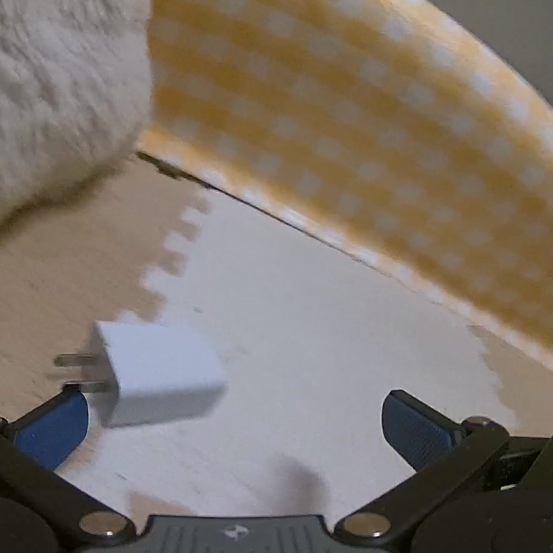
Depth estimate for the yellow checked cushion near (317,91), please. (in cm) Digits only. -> 32.0
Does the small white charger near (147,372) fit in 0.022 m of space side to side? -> No
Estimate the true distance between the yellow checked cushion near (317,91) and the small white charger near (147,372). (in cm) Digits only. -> 26.5
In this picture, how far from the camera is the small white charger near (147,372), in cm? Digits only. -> 15.4
